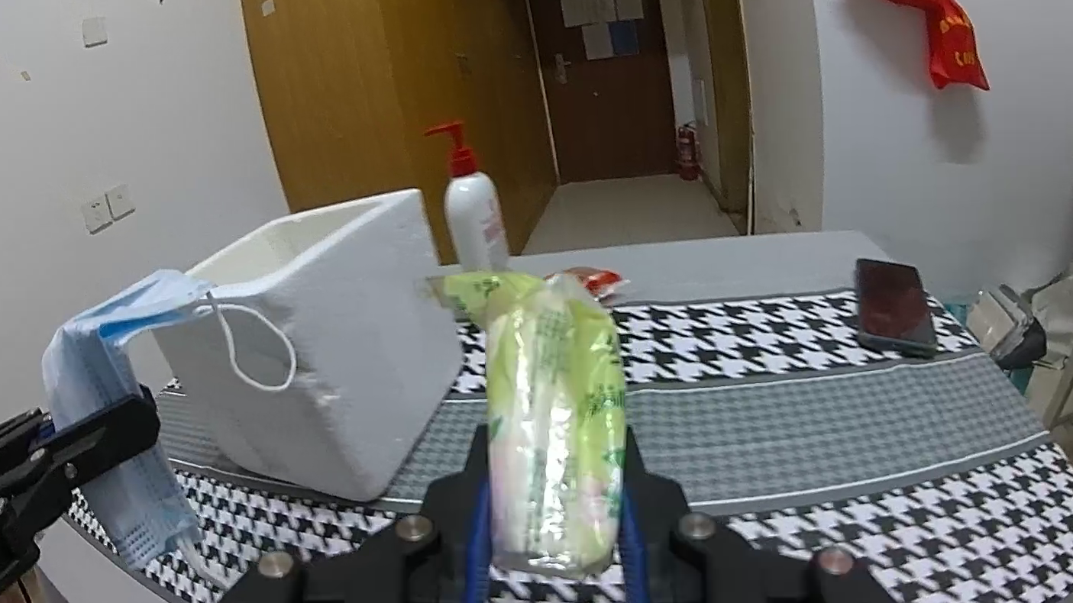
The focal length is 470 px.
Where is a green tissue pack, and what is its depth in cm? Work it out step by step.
Location: (557, 402)
Endpoints: (488, 432), (624, 407)
Span in pixels = sqrt((624 - 488)^2 + (432 - 407)^2) = 138 px
True span: about 3.2 cm
Depth = focal length * true span / span in pixels = 470 * 3.2 / 138 = 10.9 cm
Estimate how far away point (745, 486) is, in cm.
24.8
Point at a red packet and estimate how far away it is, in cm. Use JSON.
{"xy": [602, 278], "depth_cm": 46.2}
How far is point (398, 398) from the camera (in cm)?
30.9
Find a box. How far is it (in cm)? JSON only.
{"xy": [324, 349], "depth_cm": 24.0}
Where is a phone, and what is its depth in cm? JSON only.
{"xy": [896, 307], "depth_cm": 34.6}
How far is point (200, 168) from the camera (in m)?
1.125
